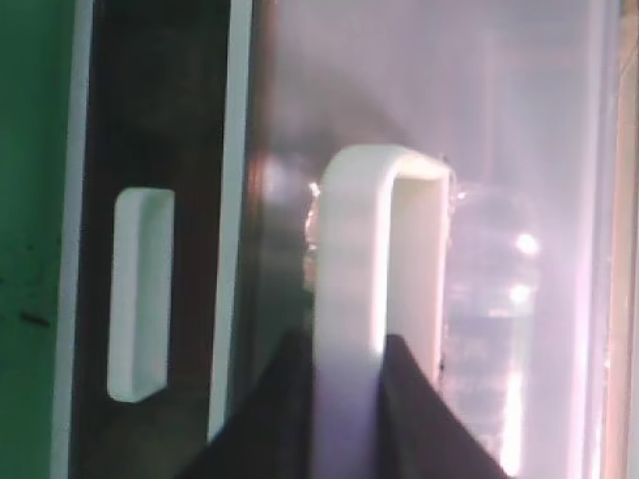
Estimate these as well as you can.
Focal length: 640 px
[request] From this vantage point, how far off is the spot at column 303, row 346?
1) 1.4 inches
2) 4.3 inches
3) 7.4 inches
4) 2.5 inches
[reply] 2
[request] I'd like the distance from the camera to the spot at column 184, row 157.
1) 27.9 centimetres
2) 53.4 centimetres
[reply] 1
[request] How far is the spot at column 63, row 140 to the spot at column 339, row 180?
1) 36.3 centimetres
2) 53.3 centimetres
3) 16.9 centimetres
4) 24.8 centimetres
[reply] 4
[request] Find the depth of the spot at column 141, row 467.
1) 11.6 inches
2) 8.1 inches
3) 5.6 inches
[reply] 1
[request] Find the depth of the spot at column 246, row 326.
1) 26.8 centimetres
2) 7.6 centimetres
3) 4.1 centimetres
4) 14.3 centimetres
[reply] 1
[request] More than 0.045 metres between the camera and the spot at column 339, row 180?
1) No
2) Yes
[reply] 2
